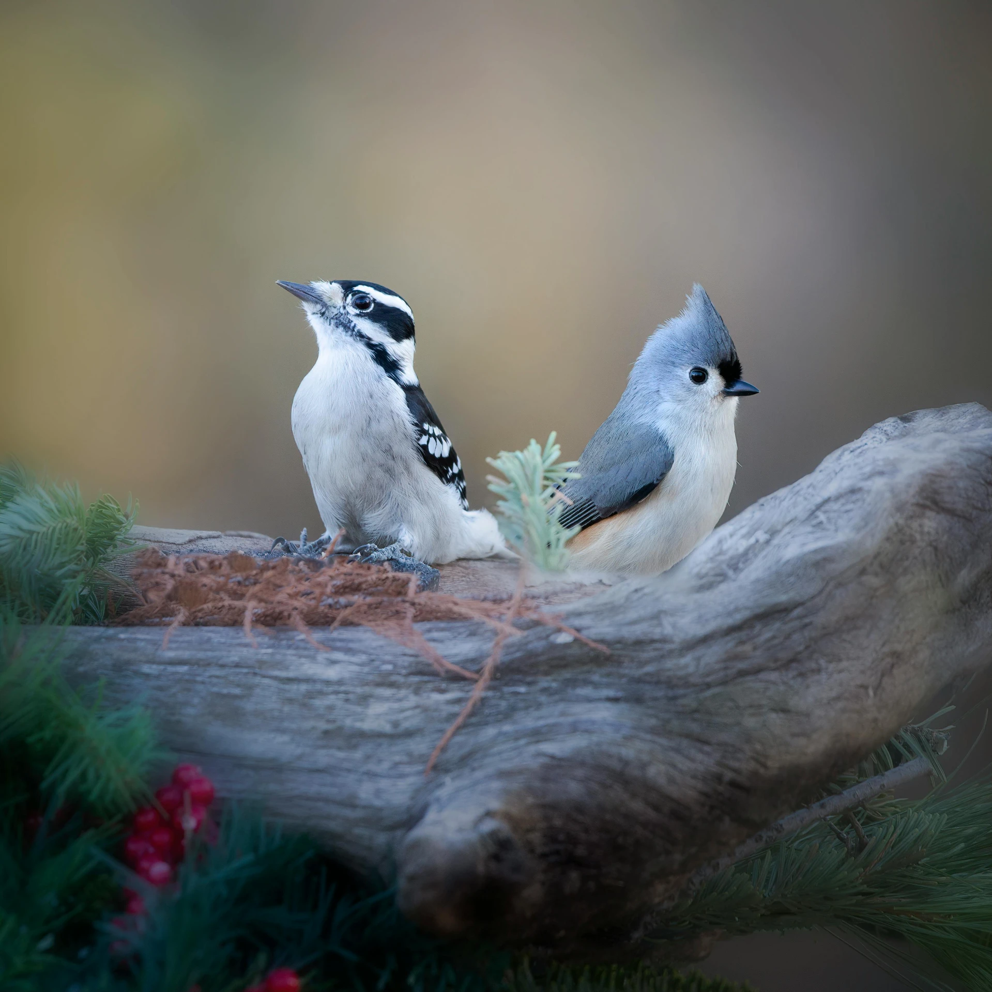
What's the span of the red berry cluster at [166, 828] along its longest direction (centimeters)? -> close to 5.5 centimeters
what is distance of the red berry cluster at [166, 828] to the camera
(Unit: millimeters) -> Depth: 476 millimeters.
